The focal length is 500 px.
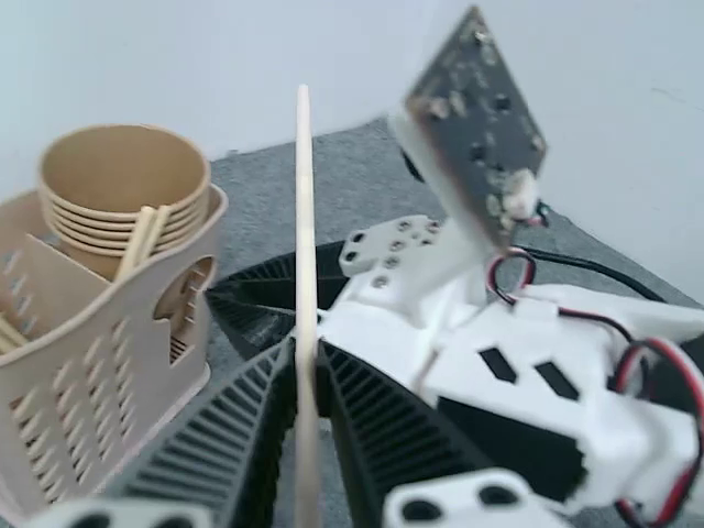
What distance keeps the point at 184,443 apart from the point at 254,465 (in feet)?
0.044

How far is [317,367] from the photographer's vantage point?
0.124 metres

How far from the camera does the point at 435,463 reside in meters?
0.086

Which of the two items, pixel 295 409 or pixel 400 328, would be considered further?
pixel 400 328

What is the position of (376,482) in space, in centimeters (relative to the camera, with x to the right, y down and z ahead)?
(0.5, 3.5, 8.3)

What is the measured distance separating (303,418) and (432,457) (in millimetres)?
49

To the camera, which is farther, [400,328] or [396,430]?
[400,328]

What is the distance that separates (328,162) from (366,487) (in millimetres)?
714

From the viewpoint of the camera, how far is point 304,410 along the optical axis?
127 millimetres

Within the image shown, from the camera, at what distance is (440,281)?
0.182 meters

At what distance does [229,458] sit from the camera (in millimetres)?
87

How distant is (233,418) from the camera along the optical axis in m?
0.097

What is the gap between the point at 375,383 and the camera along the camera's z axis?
10.9 centimetres

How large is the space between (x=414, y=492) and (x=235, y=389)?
0.047 meters

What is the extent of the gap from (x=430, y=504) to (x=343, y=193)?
630 millimetres

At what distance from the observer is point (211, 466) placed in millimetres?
85

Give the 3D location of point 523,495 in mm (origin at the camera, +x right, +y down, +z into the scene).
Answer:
(25, 33, 73)

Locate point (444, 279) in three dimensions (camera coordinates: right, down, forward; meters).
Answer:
(0.035, 0.004, 0.181)

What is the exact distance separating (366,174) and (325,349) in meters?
0.622

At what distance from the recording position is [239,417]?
3.86 inches
